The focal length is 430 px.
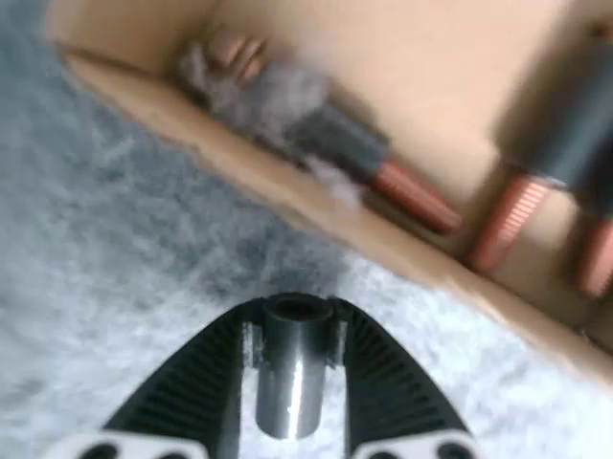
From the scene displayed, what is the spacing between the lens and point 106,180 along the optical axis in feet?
0.389

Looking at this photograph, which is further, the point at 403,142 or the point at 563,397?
the point at 563,397

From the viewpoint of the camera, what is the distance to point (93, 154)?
117mm

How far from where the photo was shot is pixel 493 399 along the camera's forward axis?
14.3 centimetres

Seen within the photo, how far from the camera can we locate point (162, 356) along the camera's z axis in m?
0.131

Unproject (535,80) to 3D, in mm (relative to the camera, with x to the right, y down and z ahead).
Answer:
(60, -41, 119)

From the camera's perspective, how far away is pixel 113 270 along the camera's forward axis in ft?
0.408

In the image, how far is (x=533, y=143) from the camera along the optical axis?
4.52 inches

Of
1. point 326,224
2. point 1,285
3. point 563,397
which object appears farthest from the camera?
point 563,397

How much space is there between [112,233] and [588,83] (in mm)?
131

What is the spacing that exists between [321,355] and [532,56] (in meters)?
0.098

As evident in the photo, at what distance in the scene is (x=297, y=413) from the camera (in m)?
0.112

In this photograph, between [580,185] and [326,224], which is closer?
[326,224]

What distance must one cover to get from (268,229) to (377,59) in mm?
55

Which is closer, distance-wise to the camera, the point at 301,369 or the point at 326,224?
the point at 326,224

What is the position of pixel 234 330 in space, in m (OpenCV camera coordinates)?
(-0.021, 0.025, 0.108)

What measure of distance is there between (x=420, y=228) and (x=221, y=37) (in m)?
0.073

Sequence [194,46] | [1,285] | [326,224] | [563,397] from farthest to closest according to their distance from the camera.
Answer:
[563,397] → [1,285] → [194,46] → [326,224]

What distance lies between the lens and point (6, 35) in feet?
0.355

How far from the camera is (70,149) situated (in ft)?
0.381

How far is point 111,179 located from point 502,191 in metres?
0.110

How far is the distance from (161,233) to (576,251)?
0.121 meters

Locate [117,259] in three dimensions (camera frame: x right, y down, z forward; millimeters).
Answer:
(-57, 9, 124)
